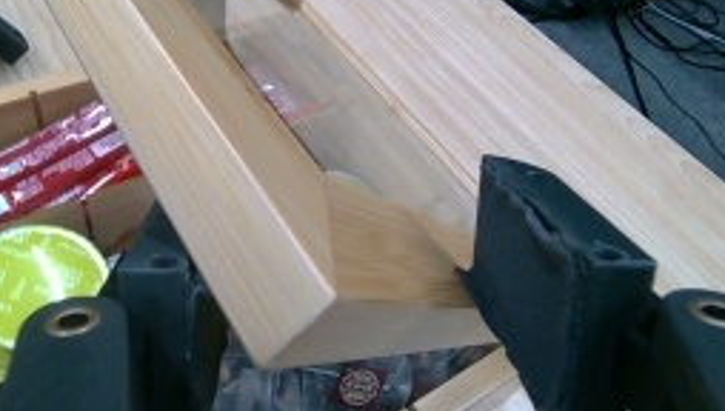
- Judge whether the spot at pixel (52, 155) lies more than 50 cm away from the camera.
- no
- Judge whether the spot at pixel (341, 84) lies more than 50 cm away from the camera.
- no
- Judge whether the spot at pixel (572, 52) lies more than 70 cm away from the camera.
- yes
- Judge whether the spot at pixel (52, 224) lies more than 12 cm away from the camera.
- yes
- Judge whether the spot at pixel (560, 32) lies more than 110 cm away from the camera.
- yes
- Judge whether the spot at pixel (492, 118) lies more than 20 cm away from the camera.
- yes
